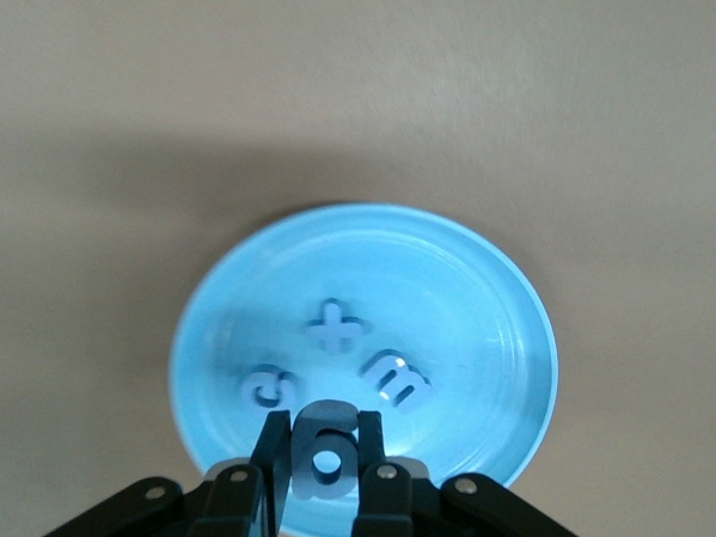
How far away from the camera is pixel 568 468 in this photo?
0.282 metres

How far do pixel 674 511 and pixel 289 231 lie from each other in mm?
300

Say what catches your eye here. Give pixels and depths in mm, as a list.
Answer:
- blue letter [324,457]: 158 mm

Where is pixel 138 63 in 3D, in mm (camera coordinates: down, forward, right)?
(-95, 212, -102)

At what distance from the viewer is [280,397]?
0.837 feet

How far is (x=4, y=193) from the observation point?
0.742 ft

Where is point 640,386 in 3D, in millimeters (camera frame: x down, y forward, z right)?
(69, 268, 164)

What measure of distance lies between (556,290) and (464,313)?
52mm

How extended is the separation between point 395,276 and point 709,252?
0.169 metres

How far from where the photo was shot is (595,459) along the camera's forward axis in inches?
11.06

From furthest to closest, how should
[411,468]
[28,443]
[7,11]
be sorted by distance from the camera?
[28,443] → [7,11] → [411,468]

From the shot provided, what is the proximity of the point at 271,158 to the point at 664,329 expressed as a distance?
0.765ft

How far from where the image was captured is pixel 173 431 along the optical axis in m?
0.267

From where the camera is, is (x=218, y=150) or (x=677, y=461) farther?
(x=677, y=461)

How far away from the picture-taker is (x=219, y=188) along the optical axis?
229mm

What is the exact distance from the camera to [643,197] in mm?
237

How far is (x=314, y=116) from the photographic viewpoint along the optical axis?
0.221 meters

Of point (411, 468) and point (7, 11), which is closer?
point (411, 468)
